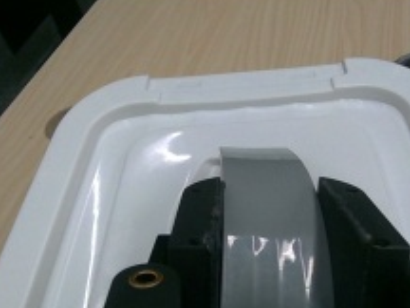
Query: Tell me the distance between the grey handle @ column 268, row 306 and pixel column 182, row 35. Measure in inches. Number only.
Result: 17.4
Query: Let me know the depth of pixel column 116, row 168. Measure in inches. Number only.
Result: 7.0
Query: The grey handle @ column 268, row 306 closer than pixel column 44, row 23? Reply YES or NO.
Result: YES
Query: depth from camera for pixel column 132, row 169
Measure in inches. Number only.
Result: 6.9
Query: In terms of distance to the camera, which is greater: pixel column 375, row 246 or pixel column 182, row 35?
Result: pixel column 182, row 35
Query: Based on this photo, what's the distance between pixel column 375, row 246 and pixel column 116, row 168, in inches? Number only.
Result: 5.0
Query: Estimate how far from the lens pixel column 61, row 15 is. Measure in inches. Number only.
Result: 62.9
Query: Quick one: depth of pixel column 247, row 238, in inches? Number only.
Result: 3.3
